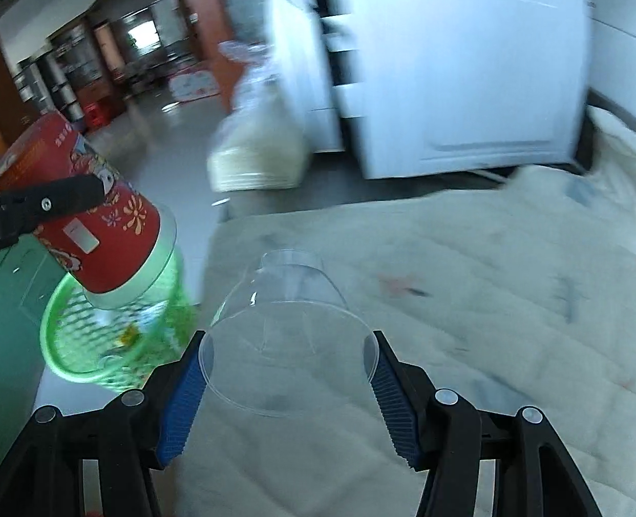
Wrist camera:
The additional distance from the camera to the surface at x=193, y=149, beyond the white appliance located at x=466, y=77, is 2093mm.
Between the surface at x=68, y=403 and the surface at x=439, y=168, the lens is nearest to the surface at x=439, y=168.
The distance between the lens and the surface at x=304, y=495 is 148mm.
